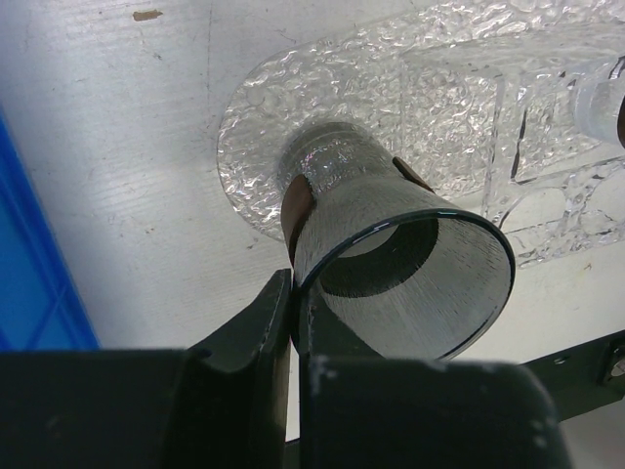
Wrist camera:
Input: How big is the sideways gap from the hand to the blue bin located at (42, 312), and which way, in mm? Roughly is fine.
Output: 128 mm to the left
